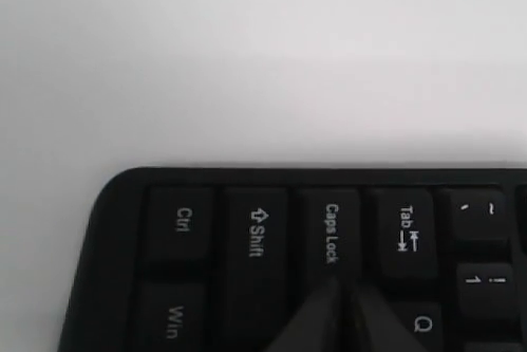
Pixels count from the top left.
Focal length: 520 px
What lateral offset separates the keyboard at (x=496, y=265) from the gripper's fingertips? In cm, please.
It's 3.8 centimetres right.
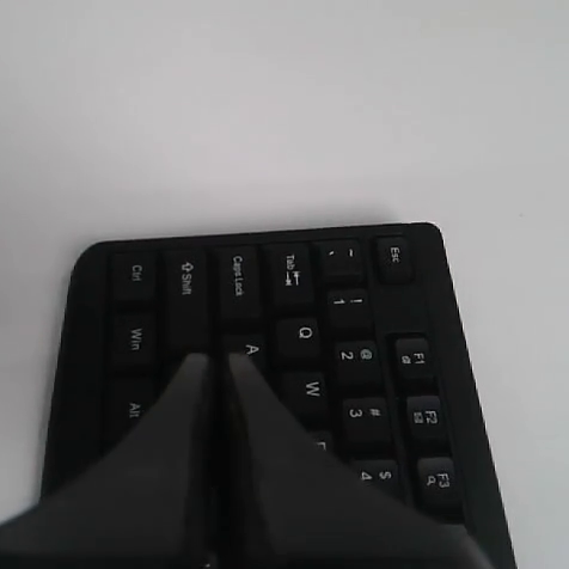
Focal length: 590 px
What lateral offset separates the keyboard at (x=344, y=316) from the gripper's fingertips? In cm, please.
It's 4.6 centimetres right.
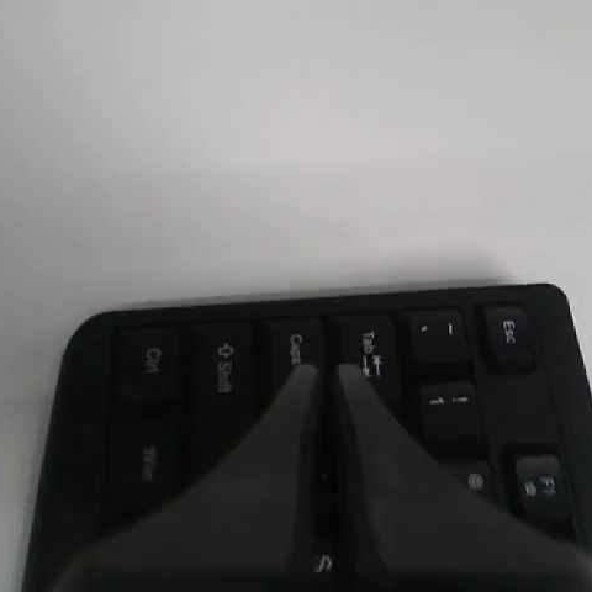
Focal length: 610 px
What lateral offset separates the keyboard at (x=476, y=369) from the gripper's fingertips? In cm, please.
It's 4.1 centimetres right.
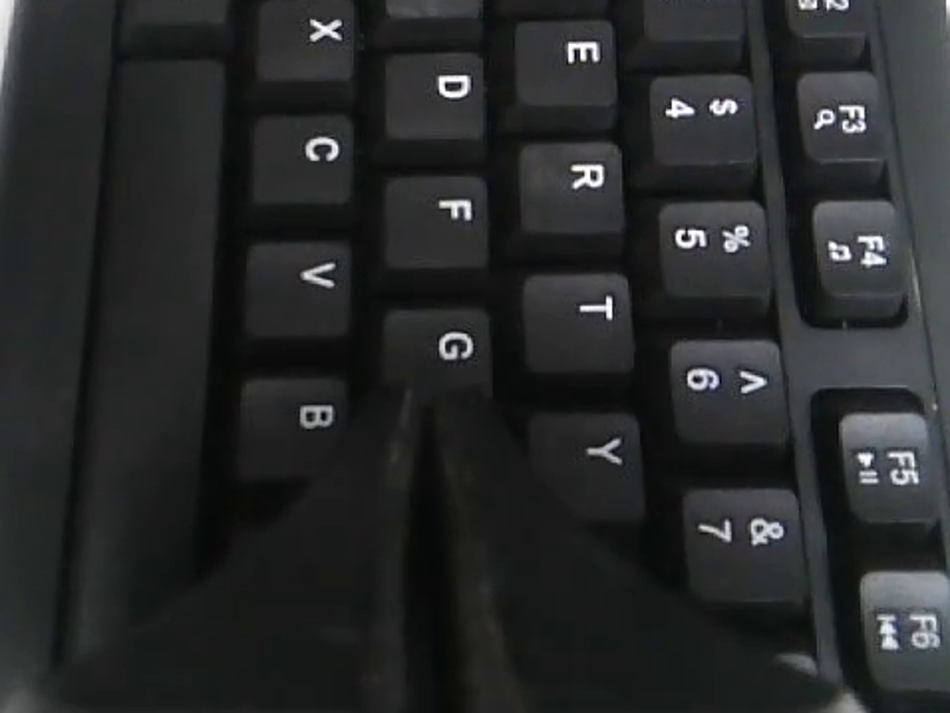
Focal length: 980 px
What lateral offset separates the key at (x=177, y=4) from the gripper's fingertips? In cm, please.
It's 3.6 centimetres left.
